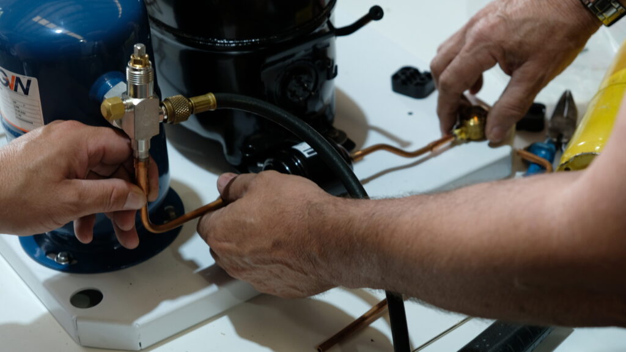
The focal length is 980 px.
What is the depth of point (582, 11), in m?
0.99
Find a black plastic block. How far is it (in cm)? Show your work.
Pixel: (412, 82)
Endpoints: (391, 78), (434, 87)
Size in the image = sqrt((434 - 391)^2 + (87 - 78)^2) = 44 px
Physical size ≈ 5.2 cm
Depth = focal length * physical size / size in the image = 980 * 5.2 / 44 = 115.8 cm
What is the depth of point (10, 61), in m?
0.81
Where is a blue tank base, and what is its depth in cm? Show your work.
Pixel: (101, 251)
Endpoints: (35, 261), (181, 228)
Size in the image = sqrt((181 - 35)^2 + (261 - 228)^2) = 150 px
Physical size ≈ 14.2 cm
Depth = focal length * physical size / size in the image = 980 * 14.2 / 150 = 92.8 cm
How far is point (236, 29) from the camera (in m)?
0.93
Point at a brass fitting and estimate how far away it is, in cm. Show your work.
Pixel: (186, 107)
Endpoints: (164, 111), (216, 101)
Size in the image = sqrt((216 - 164)^2 + (111 - 101)^2) = 53 px
Physical size ≈ 4.5 cm
Depth = focal length * physical size / size in the image = 980 * 4.5 / 53 = 83.2 cm
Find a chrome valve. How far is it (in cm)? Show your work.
Pixel: (136, 104)
Endpoints: (136, 44), (136, 158)
Size in the image = 158 - 44 = 114 px
Physical size ≈ 9.2 cm
Depth = focal length * physical size / size in the image = 980 * 9.2 / 114 = 79.1 cm
